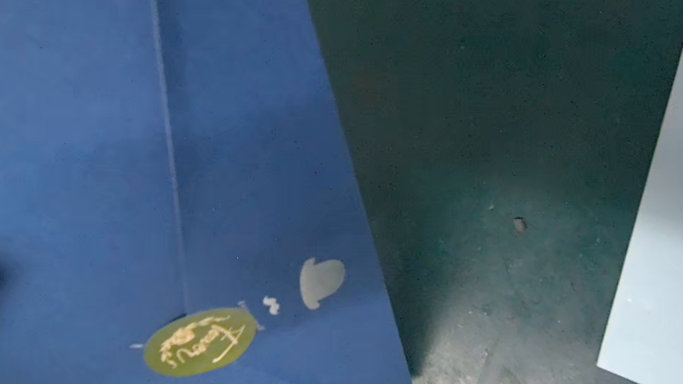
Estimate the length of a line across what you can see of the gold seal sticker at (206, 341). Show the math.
True span ~ 3.5 cm
Edges: (144, 358), (258, 328)
Span in pixels = sqrt((258 - 144)**2 + (358 - 328)**2) = 118 px
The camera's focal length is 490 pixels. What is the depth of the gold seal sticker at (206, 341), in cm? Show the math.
Distance = focal length * true span / span in pixels = 490 * 3.5 / 118 = 14.5 cm
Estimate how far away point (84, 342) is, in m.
0.133
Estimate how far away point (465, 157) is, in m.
0.218
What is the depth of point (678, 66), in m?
0.174
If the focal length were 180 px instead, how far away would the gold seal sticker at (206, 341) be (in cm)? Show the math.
Distance = focal length * true span / span in pixels = 180 * 3.5 / 118 = 5.3 cm
